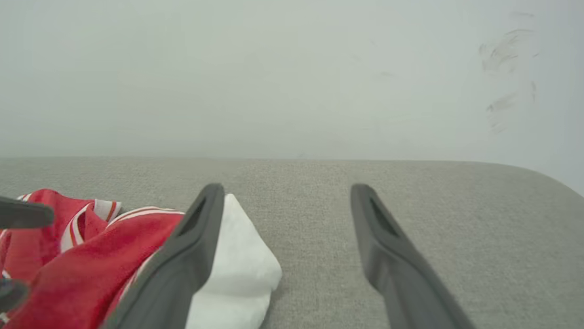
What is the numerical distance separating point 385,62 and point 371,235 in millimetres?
514

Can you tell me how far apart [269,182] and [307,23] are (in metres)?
0.297

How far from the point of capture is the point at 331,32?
524mm

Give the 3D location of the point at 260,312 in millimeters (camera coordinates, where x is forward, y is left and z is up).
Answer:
(195, 20, -92)

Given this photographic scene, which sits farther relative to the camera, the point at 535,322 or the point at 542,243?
the point at 542,243

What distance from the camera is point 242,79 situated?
0.562 m

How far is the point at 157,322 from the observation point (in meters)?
0.064

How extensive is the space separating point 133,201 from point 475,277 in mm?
313

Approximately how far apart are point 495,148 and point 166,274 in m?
0.675

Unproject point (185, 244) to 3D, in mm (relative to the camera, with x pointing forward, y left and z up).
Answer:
(80, 27, -20)

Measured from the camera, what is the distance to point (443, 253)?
263 mm

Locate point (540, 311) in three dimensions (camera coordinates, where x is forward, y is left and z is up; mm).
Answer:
(216, -173, -102)

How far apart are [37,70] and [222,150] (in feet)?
1.205

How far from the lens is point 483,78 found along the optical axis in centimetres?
54.8

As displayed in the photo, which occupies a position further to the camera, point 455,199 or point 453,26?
point 453,26

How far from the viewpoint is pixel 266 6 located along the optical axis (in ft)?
1.671

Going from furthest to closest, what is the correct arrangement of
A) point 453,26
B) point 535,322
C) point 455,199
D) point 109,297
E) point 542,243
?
point 453,26, point 455,199, point 542,243, point 535,322, point 109,297

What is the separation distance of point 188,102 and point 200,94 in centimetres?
2.9

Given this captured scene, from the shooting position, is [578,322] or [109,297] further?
[578,322]

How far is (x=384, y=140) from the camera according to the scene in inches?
23.78

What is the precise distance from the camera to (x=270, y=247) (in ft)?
0.856

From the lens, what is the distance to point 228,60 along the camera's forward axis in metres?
0.549

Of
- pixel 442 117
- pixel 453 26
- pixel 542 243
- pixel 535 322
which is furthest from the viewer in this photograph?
pixel 442 117
